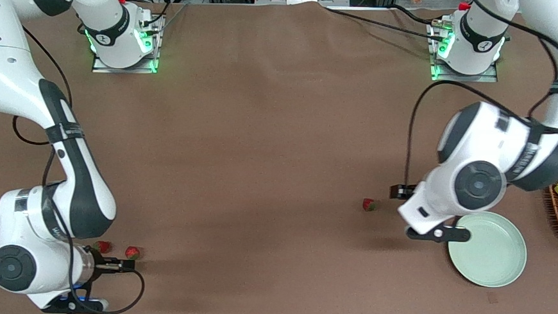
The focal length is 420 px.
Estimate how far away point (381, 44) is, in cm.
128.8
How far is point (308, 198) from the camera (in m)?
1.125
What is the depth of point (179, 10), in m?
1.326
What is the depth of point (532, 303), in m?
1.039
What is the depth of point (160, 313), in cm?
102.9
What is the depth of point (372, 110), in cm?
121.0
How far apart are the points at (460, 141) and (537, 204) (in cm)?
65.2
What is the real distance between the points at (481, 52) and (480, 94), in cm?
12.0
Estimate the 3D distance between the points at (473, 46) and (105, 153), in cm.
106.3
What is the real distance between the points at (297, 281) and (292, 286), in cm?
2.0
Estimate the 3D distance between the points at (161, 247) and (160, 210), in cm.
10.0
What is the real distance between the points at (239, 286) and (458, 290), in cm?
54.7
